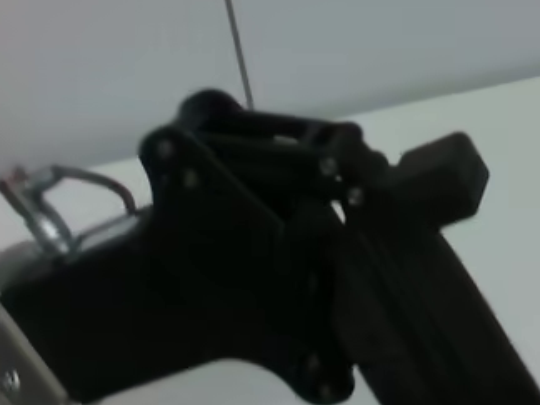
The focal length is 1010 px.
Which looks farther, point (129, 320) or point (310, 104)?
point (310, 104)

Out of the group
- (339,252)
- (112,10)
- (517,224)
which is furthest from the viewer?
(112,10)

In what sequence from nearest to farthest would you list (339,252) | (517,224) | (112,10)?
(339,252)
(517,224)
(112,10)

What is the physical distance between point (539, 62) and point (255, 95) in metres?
0.212

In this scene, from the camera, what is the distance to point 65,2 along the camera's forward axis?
2.201 ft

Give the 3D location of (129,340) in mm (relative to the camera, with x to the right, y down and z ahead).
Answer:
(-39, 38, 291)

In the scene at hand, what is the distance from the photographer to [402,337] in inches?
9.72

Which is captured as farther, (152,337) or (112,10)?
(112,10)

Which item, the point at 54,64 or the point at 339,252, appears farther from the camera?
the point at 54,64

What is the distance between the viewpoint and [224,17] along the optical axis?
2.255 ft

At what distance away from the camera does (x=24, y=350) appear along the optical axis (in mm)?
300

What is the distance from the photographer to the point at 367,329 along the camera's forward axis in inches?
9.93

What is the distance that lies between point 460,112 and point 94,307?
17.75 inches

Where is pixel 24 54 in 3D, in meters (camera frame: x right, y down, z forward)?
(-0.164, -0.100, 0.690)

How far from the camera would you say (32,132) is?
0.727 meters

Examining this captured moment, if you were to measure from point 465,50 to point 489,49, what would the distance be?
0.018 metres

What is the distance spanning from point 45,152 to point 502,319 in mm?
366

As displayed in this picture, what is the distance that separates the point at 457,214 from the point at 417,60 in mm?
488

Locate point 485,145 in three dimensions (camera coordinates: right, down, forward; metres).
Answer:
(0.142, -0.037, 0.653)

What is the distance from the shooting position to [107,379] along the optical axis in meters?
0.299

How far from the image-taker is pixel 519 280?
1.780 ft

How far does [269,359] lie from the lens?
27.9 cm
